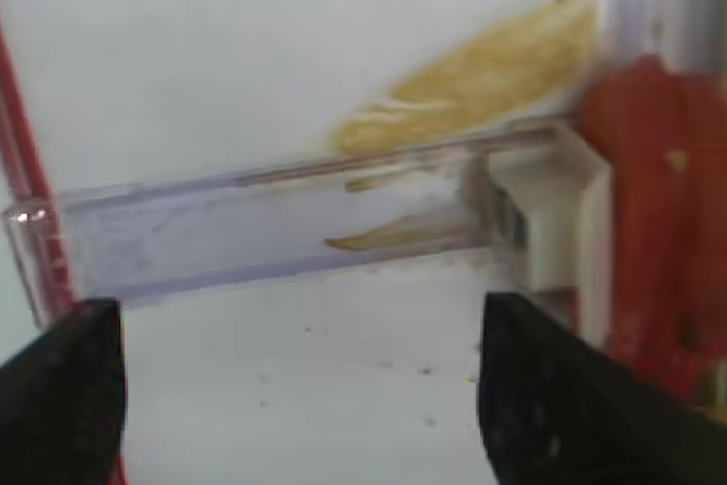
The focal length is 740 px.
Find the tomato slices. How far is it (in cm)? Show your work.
Position in the image: (666, 231)
Edge pixels: (665, 66), (706, 374)
Apparent size = sqrt((706 - 665)**2 + (374 - 66)**2) = 311 px
Actual size ~ 6.6 cm
Distance from the camera = focal length * actual size / apparent size = 740 * 6.6 / 311 = 15.7 cm
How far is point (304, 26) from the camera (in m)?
0.194
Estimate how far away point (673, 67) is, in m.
0.194
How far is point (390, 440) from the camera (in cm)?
24.0
